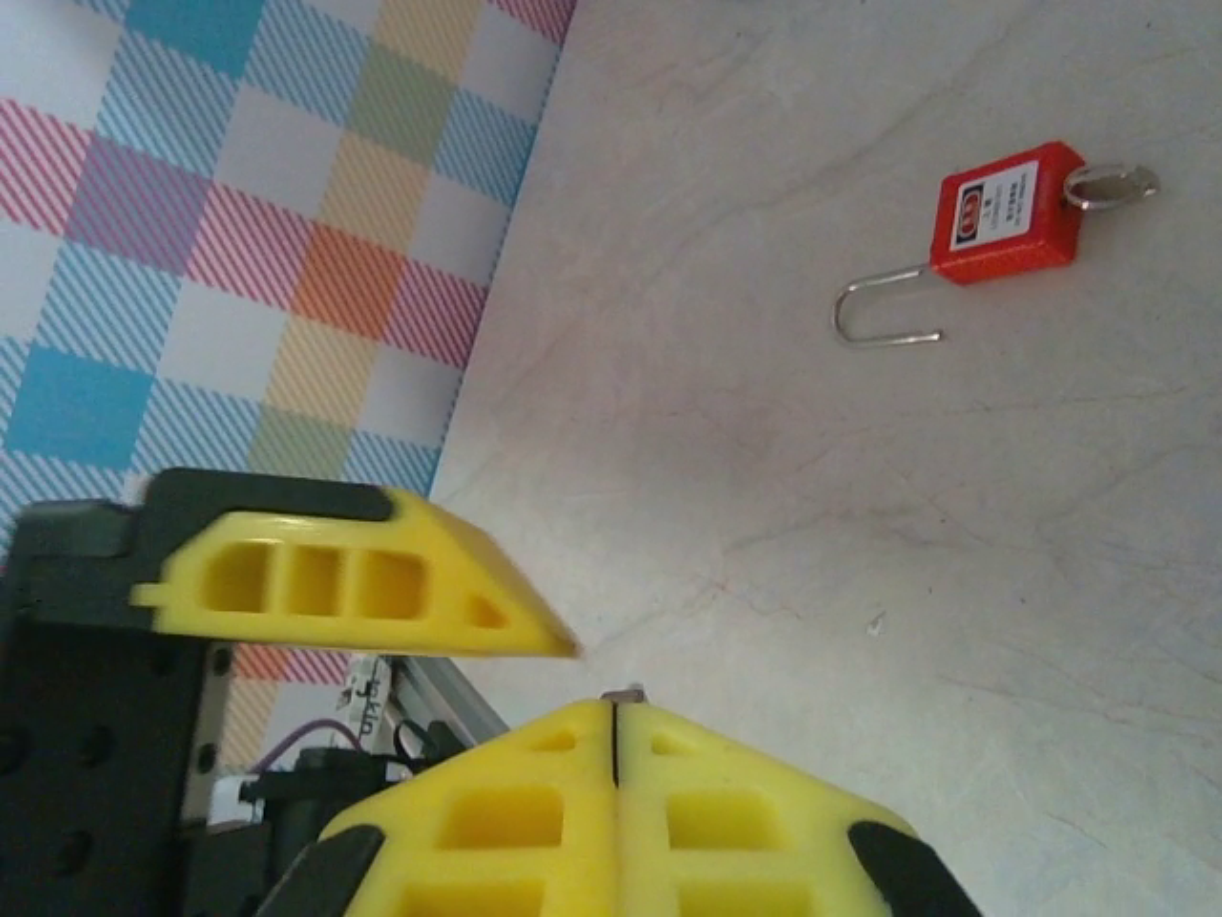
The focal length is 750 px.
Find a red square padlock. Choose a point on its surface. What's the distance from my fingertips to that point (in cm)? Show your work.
Where the fingertips would meet: at (614, 744), depth ≈ 9.3 cm
Red square padlock: at (1003, 224), depth ≈ 26.5 cm
Ahead = object depth - fingertip depth = 26.5 - 9.3 = 17.2 cm
Right of the fingertips ≈ 14.1 cm
Down from the fingertips ≈ -11.9 cm
Distance = √(ahead² + right² + down²) = √(17.2² + 14.1² + (-11.9)²) = 25.2 cm
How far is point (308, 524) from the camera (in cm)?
11.9
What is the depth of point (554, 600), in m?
0.495
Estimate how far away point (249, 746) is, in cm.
72.5
